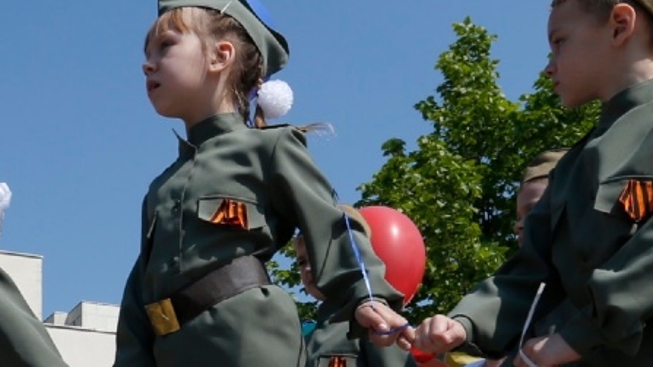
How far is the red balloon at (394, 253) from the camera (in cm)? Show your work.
Opposite edges: (369, 205), (409, 301)
True size ≈ 42.2 cm
Size in the image = sqrt((409 - 369)^2 + (301 - 205)^2) = 104 px
Focal length ≈ 1610 px
Depth = focal length * true size / size in the image = 1610 * 42.2 / 104 = 653.3 cm
